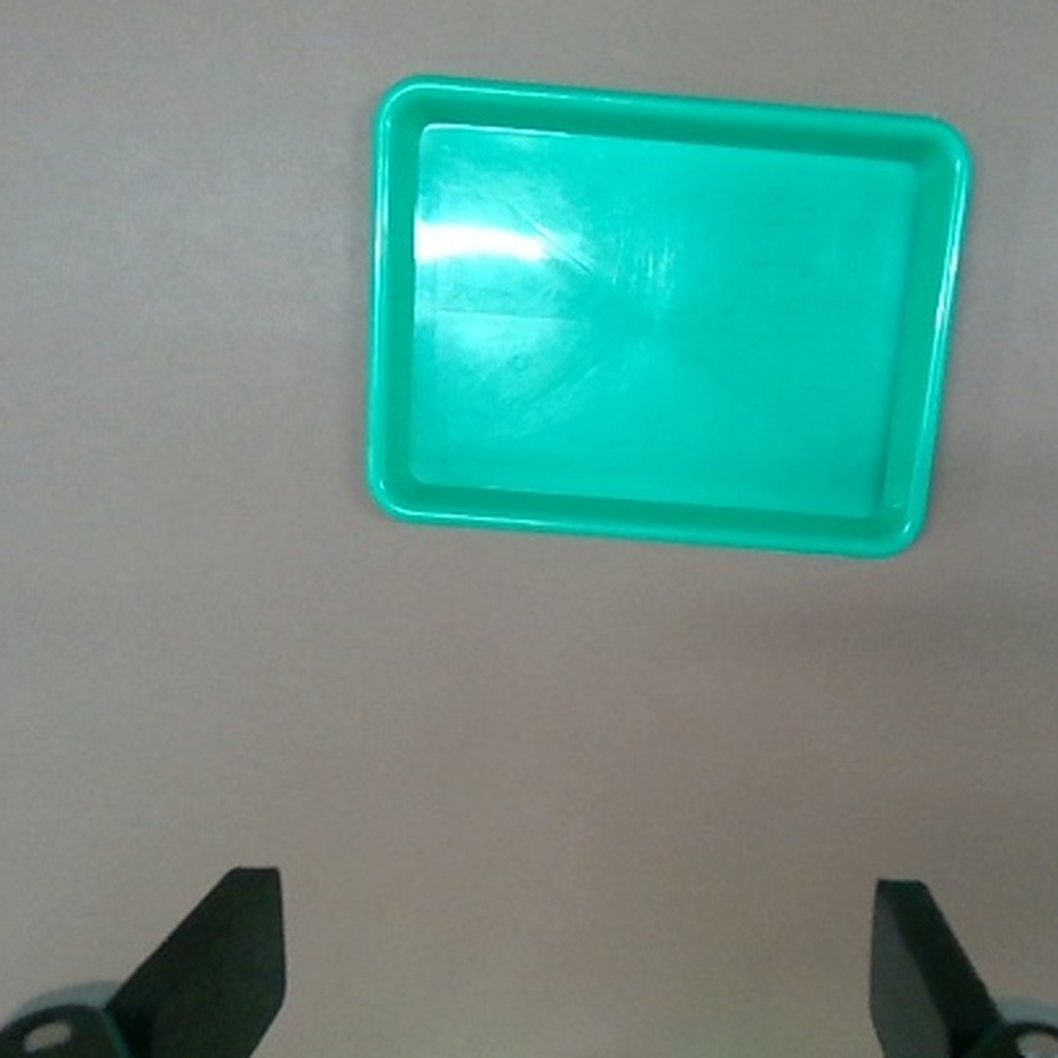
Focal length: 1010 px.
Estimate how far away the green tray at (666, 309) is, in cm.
58.8
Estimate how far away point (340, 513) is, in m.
0.627
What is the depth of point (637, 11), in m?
0.566
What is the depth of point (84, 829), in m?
0.673
